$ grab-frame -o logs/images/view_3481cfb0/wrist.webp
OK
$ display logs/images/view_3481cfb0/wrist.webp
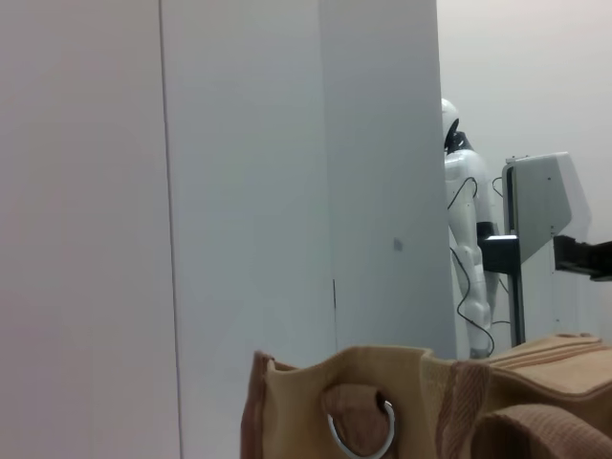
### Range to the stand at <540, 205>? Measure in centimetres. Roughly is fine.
212

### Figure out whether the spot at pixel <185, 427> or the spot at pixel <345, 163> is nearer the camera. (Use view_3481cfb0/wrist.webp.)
spot at pixel <185, 427>

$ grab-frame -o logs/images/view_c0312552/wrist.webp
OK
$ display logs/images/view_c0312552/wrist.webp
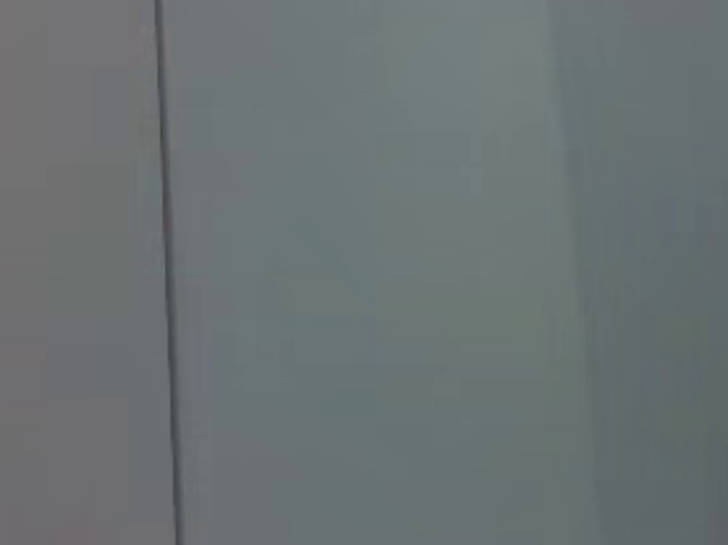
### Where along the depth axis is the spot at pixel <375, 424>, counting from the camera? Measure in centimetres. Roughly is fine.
81

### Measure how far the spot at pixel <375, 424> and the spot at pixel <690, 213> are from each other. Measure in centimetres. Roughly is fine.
39

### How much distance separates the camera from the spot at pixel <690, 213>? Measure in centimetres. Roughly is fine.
110

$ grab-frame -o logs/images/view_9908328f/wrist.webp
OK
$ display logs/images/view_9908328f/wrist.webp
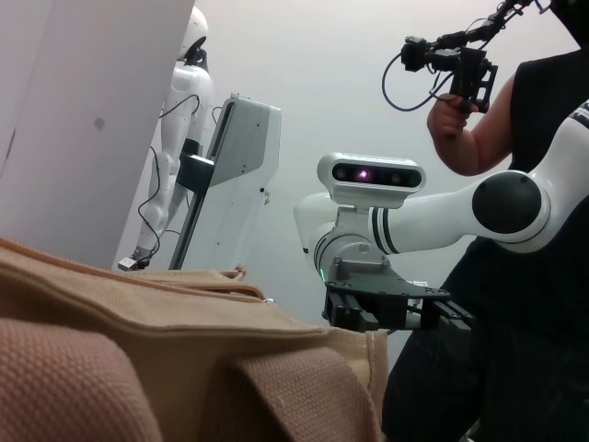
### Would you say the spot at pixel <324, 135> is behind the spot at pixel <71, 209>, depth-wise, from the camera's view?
Yes.

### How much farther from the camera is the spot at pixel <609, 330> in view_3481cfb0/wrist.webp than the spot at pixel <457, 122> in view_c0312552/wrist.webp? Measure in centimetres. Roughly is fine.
151

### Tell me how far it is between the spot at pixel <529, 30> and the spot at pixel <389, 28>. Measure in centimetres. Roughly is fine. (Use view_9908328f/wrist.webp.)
74

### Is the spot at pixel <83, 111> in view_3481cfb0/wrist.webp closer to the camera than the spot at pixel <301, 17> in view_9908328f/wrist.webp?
Yes.

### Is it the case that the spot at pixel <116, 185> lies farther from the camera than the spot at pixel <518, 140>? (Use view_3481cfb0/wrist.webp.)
No.

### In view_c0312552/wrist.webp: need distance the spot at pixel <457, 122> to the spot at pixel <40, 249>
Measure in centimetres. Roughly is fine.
36

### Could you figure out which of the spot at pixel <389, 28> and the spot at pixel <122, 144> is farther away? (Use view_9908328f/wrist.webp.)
spot at pixel <389, 28>

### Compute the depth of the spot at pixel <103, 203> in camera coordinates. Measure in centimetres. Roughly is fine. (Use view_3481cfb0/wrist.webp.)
55

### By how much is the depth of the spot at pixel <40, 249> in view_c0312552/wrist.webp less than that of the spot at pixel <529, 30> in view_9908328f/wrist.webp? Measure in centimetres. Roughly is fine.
240

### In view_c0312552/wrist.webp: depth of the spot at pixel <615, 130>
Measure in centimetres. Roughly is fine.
106

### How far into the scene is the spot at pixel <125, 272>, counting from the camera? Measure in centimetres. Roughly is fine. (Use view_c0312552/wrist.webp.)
67

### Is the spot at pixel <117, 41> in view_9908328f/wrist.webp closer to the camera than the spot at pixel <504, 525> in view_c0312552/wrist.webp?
No.

